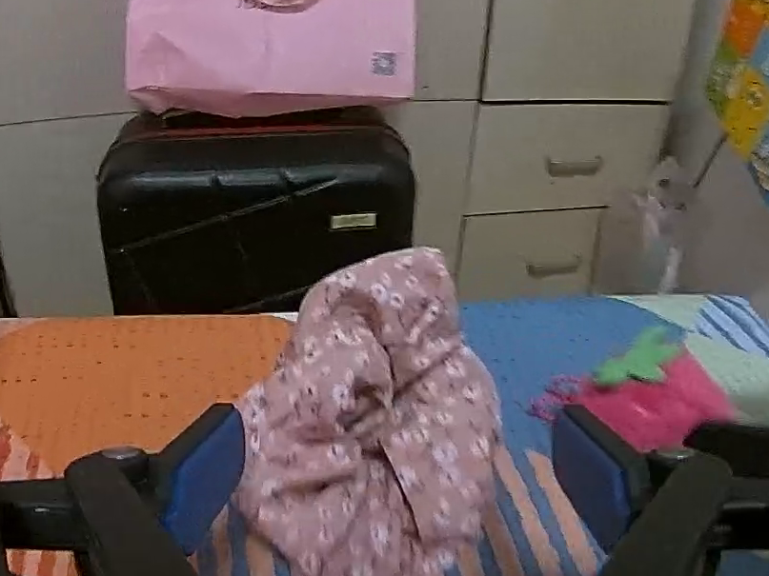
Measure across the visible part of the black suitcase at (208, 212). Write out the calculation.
Actual size ≈ 34.1 cm
Opposite edges: (99, 216), (413, 207)
Apparent size = √((413 − 99)² + (216 − 207)²) = 314 px
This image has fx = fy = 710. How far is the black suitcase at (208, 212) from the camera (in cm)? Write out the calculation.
Depth = focal length × actual size ÷ apparent size = 710 × 34.1 ÷ 314 = 77.1 cm
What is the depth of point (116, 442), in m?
0.23
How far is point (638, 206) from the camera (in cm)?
107.3
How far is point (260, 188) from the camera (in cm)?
72.7
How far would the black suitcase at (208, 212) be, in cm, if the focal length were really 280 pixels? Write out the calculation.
Depth = focal length × actual size ÷ apparent size = 280 × 34.1 ÷ 314 = 30.4 cm
